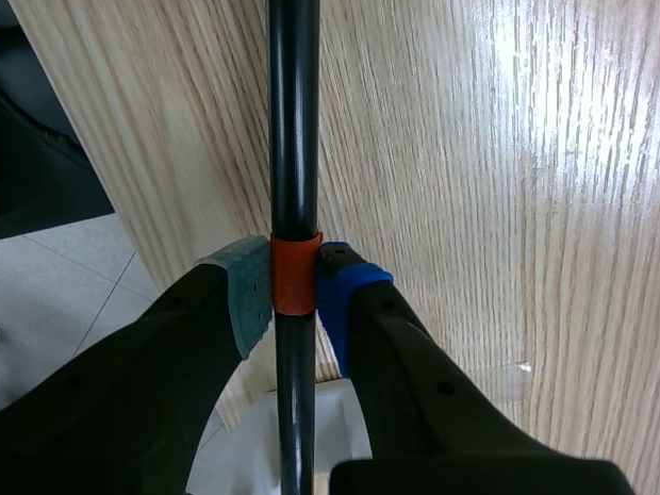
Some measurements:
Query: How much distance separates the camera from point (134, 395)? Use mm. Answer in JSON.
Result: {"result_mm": 65}
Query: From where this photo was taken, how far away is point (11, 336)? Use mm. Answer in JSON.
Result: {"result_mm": 1012}
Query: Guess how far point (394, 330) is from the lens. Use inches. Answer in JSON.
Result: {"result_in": 3.2}
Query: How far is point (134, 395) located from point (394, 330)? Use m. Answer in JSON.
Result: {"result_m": 0.046}
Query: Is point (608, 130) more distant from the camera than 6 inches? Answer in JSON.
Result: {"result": false}
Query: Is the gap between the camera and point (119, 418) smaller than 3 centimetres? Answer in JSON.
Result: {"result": false}
